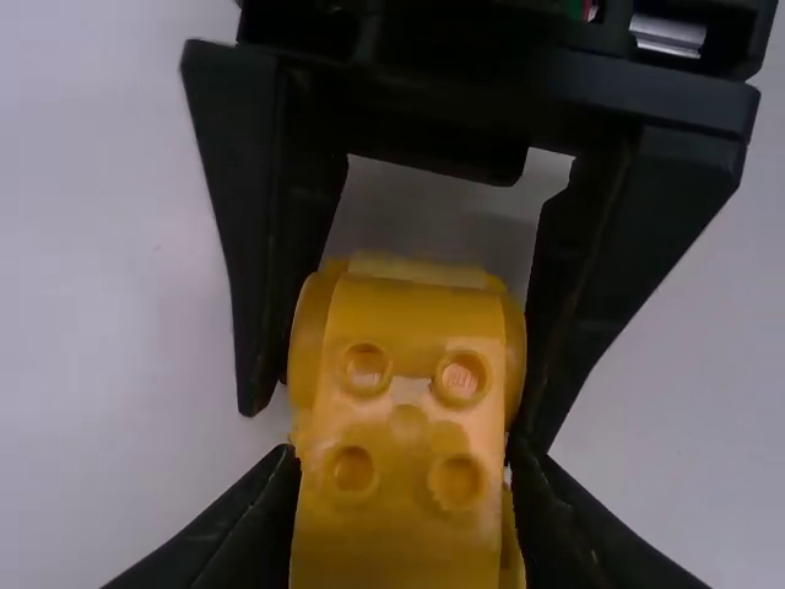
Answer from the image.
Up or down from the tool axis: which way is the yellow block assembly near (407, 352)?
It's up in the gripper's frame.

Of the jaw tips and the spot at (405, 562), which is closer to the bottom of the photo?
The spot at (405, 562) is nearer the bottom of the photo than the jaw tips.

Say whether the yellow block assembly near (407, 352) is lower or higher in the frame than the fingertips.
In the frame, the yellow block assembly near (407, 352) appears higher than the fingertips.

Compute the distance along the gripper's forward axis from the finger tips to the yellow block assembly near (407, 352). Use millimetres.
Still 7 mm.

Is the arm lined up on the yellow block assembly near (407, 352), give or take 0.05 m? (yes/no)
Yes

